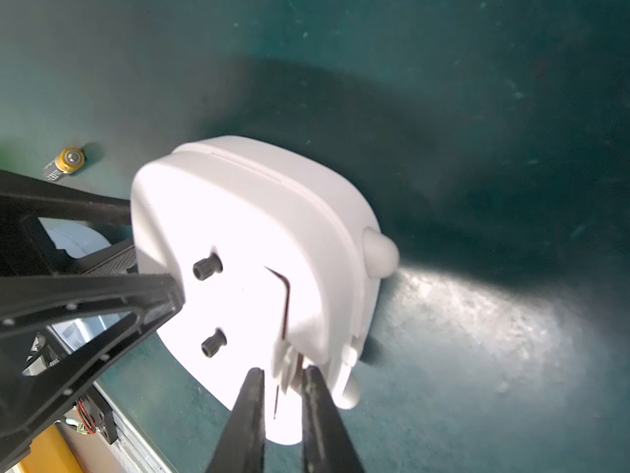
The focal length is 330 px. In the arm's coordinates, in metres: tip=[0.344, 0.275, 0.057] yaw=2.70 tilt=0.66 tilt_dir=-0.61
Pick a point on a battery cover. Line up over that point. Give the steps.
Battery cover: pixel (310, 304)
Where the gripper would land: (288, 373)
Gap right in the image: about 0.004 m
Gap up in the image: about 0.023 m
Image right, in the arm's axes = (cos(yaw), sin(yaw)) = (cos(2.70), sin(2.70)) = (-0.904, 0.427)
Image up, in the arm's axes = (-sin(yaw), cos(yaw)) = (-0.427, -0.904)
Move = gap right * image right + gap up * image up = 0.004 * (-0.904, 0.427) + 0.023 * (-0.427, -0.904) = (-0.013, -0.019) m
Target = tip + move = (0.344, 0.275) + (-0.013, -0.019) = (0.331, 0.256) m
Distance to move = sqrt((-0.013)^2 + (-0.019)^2) = 0.023 m
Lined up to begin with (within 0.02 m)? 0.023 >= 0.02, so no
